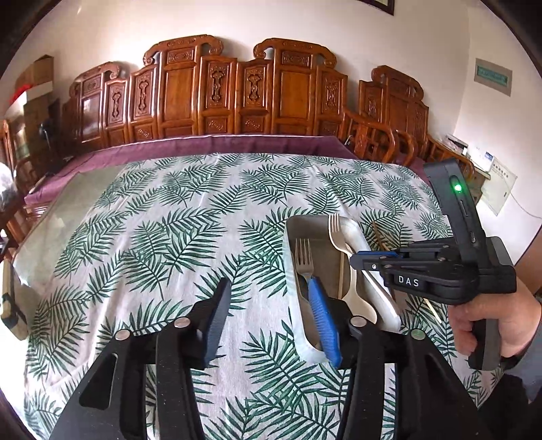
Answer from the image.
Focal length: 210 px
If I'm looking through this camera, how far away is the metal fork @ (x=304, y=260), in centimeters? ~30.6 cm
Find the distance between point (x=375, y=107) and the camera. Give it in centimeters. ~113.2 cm
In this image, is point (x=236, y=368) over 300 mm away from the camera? No
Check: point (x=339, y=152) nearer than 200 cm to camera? Yes
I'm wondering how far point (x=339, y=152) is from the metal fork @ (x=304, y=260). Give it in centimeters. ~90.0 cm
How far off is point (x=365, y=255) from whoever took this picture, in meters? ~0.221 m
